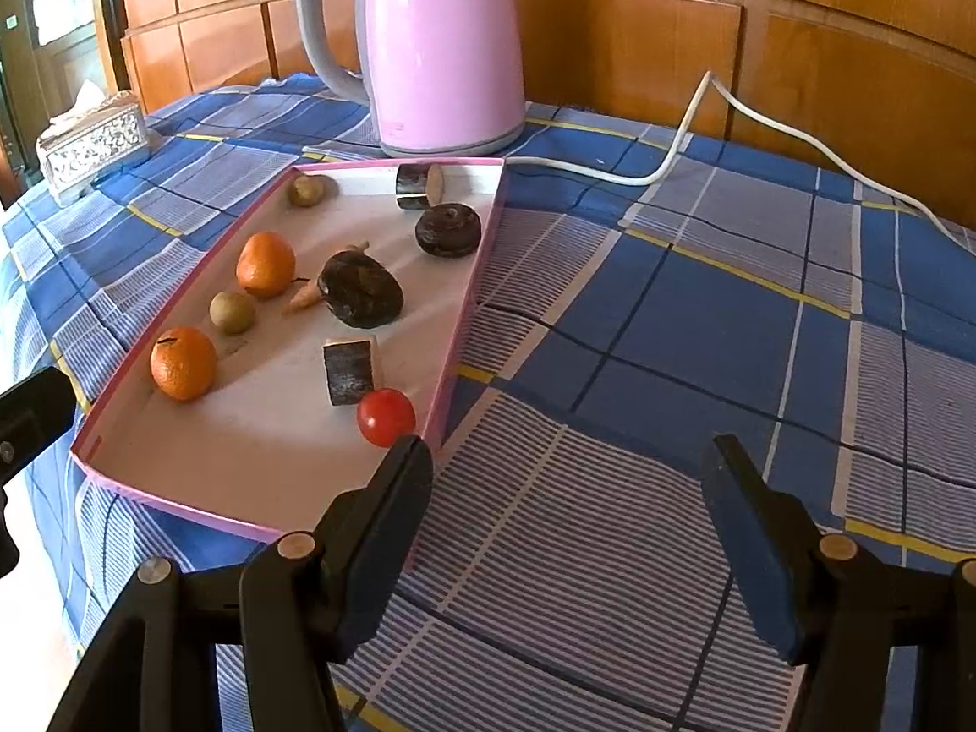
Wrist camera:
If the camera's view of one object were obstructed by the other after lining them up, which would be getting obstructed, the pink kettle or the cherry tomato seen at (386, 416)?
the pink kettle
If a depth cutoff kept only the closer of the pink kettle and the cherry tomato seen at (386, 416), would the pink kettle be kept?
no
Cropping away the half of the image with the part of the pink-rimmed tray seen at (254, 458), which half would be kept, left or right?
right
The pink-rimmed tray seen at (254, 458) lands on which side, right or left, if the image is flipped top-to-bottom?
left
